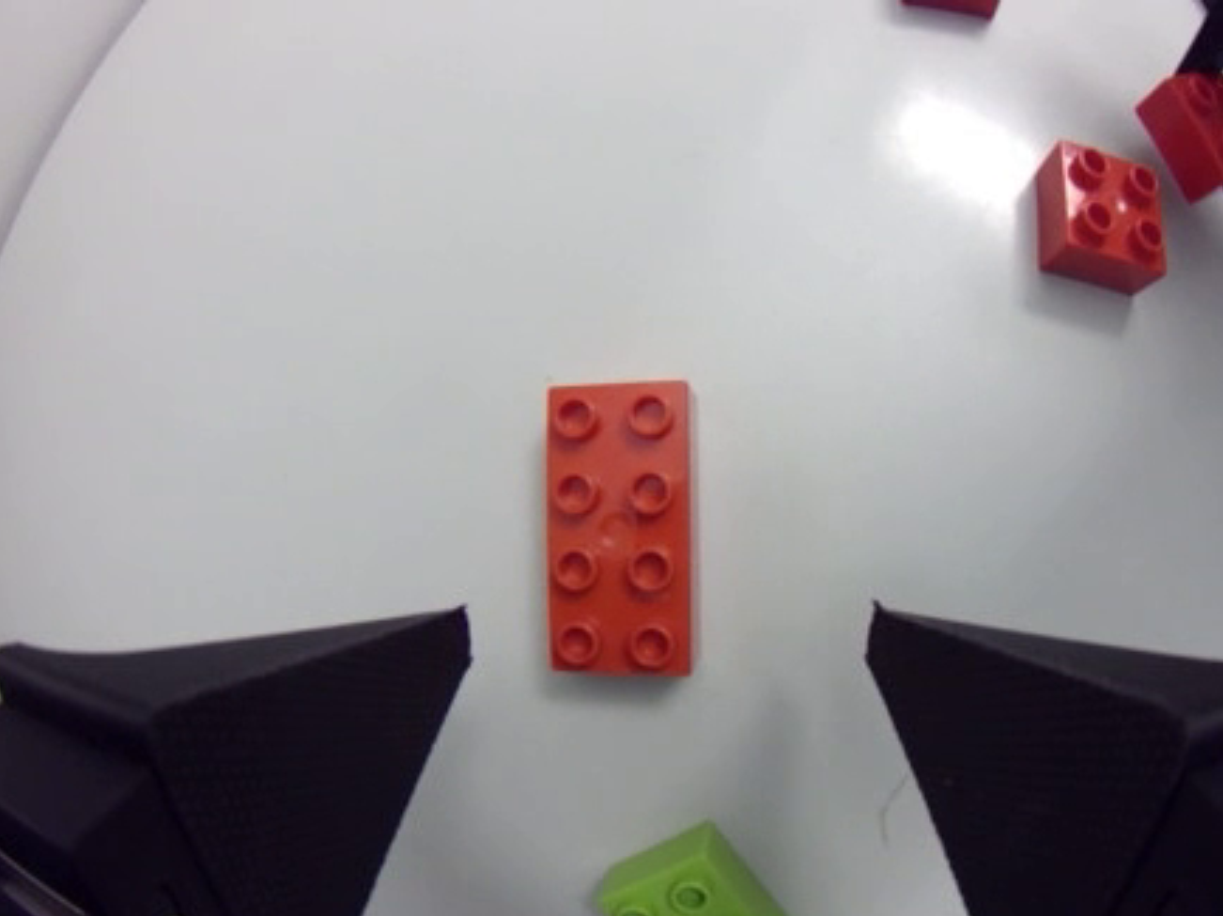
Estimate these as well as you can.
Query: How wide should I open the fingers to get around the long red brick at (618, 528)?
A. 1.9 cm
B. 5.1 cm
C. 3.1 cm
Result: C. 3.1 cm
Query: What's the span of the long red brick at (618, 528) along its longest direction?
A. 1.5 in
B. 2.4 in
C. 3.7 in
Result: B. 2.4 in
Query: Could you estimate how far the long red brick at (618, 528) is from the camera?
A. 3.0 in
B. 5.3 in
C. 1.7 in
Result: B. 5.3 in
